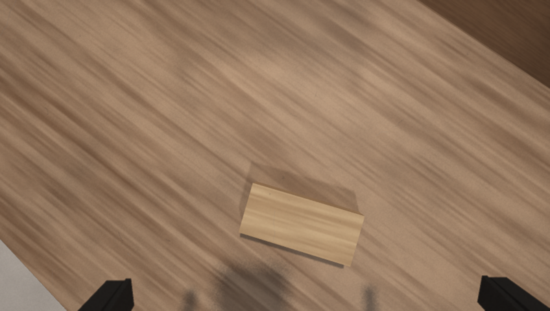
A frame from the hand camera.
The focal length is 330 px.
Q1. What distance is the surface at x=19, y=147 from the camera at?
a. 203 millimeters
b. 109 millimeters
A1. a.

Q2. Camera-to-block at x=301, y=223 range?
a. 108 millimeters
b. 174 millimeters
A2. b.

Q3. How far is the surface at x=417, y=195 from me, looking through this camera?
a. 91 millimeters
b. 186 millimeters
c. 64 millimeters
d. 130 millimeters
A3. b.

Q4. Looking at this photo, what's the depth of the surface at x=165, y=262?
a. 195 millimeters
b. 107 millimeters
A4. a.

